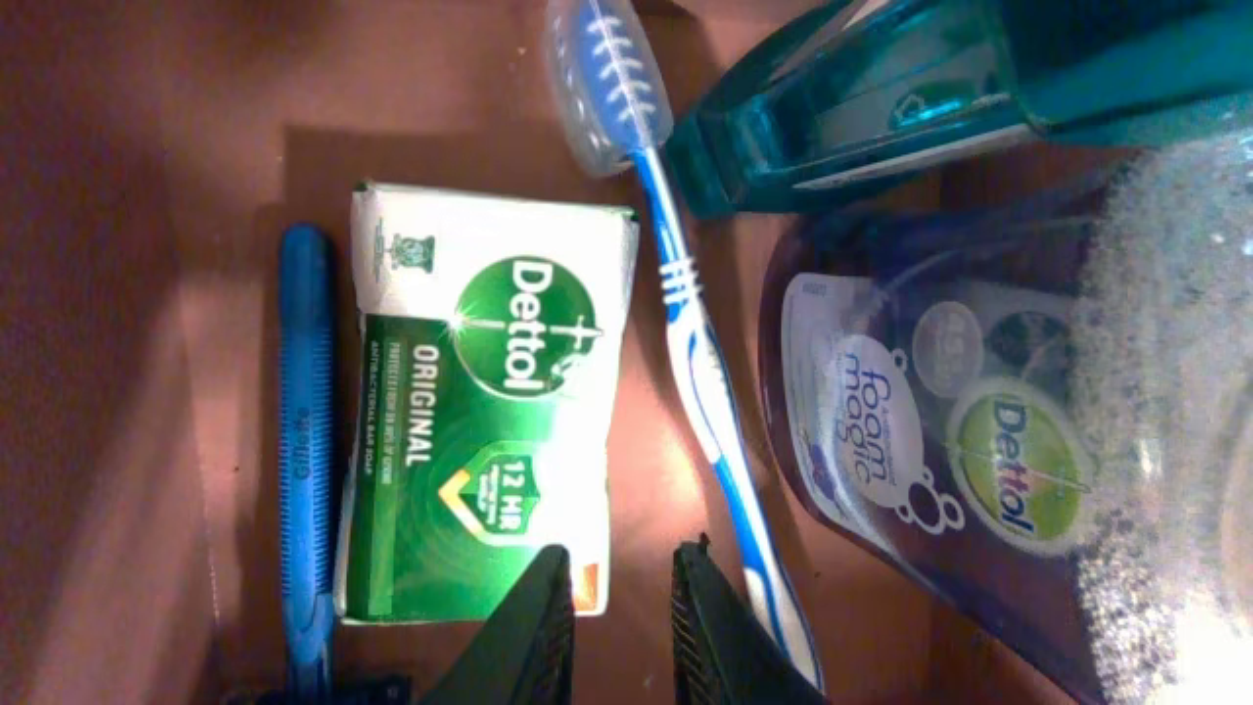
Question: Width across the Dettol soap box near (490,273), please. Roughly is fine. Say it as you would aloud.
Answer: Five centimetres.

Question: Tell me how far into the scene the Dettol soap box near (490,273) sits, measured from the camera. Roughly is fine. Say it as you would aloud.
Answer: Twelve centimetres.

Question: Estimate the actual length of the Dettol soap box near (490,273). Roughly is fine. Say it as you would aloud.
Answer: Eight centimetres.

Question: what depth is the toothbrush near (602,65) at
Roughly is fine. Say it as you would aloud.
Answer: Thirteen centimetres.

